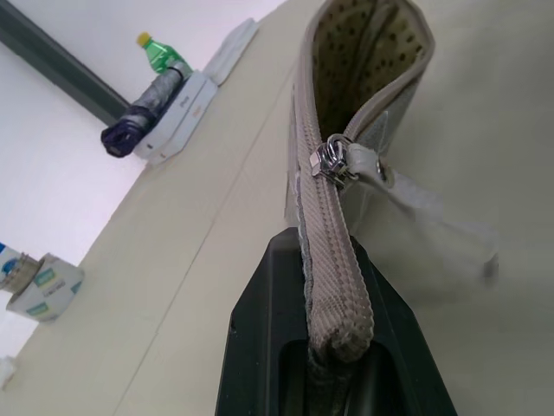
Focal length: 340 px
Operator: How far does point x=383, y=99 lie from the point of view of this shot, in inches? Roughly is fine. Tell me briefly.
Robot: Looks like 4 inches.
Operator: How far does point x=161, y=152 lie from the point of view of this shot, in inches? Roughly is fine. Tell me briefly.
Robot: Looks like 22 inches.
Operator: How far does point x=64, y=322 lie from the point of view of this shot, in inches? Roughly is fine. Tell me briefly.
Robot: Looks like 18 inches.
Operator: How far does point x=20, y=32 lie from the point of view of this shot, in inches? Roughly is fine. Tell me briefly.
Robot: Looks like 30 inches.
Operator: How far does point x=261, y=138 lie from the point of view of this shot, in inches? Roughly is fine. Tell me briefly.
Robot: Looks like 14 inches.
Operator: How far does point x=215, y=233 lie from the point of view of this shot, in inches? Roughly is fine. Tell me briefly.
Robot: Looks like 12 inches.
Operator: How far is point x=260, y=275 from where the picture was taken, in inches? Roughly is fine. Tell me briefly.
Robot: Maybe 3 inches.
